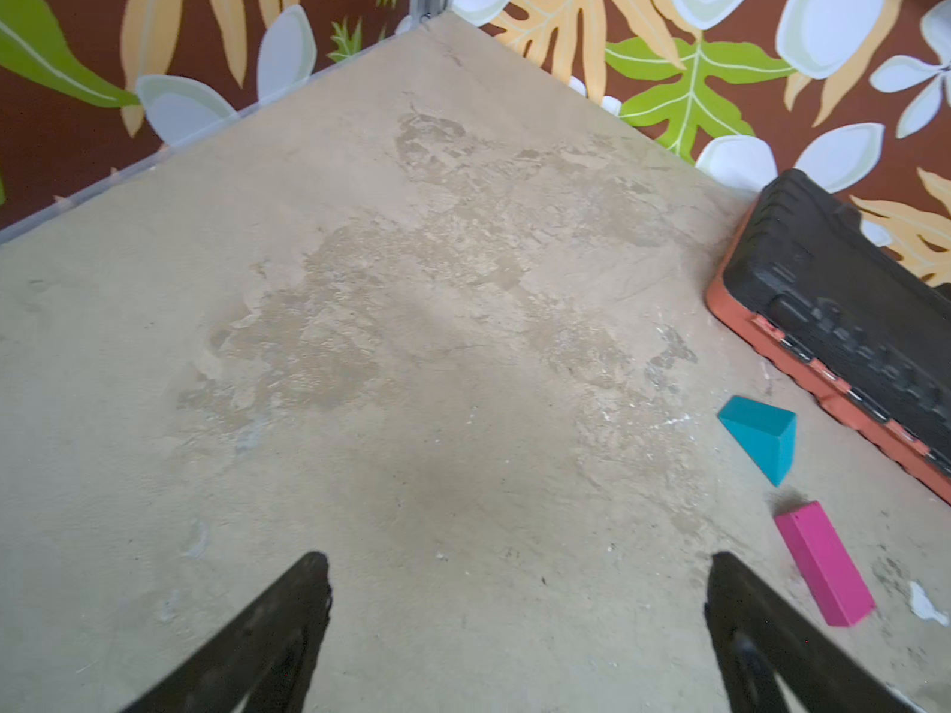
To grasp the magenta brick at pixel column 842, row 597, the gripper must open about 3.1 cm.
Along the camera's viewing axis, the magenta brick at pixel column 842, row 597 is 23.7 cm out.
